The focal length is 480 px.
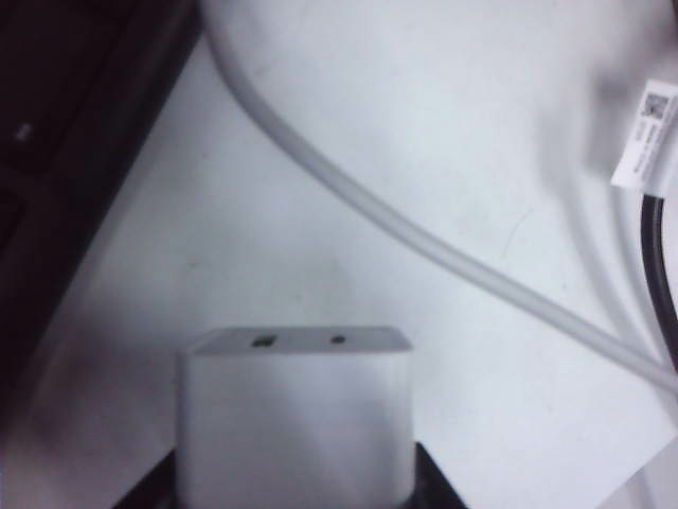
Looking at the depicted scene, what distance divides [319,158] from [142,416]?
3.62 inches

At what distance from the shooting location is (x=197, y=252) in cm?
14.2

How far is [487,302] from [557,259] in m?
0.03

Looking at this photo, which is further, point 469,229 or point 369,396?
point 469,229

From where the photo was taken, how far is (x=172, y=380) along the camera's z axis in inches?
5.49

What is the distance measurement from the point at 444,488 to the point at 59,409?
0.11 m

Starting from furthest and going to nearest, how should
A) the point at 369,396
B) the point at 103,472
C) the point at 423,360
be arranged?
the point at 423,360
the point at 103,472
the point at 369,396

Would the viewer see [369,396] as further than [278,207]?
No

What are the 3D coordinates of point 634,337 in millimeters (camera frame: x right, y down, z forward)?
(108, 31, 183)

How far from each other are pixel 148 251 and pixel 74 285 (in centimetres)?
2.1

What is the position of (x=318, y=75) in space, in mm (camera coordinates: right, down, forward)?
(-9, -57, 152)

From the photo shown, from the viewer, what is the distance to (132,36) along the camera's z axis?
112 mm

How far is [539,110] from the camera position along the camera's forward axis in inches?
6.82

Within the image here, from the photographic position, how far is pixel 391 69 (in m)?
0.16

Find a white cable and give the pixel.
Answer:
(424, 239)

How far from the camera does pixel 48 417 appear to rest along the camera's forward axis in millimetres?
131

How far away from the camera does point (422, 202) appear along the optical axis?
0.527ft

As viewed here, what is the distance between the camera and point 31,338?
0.11 meters
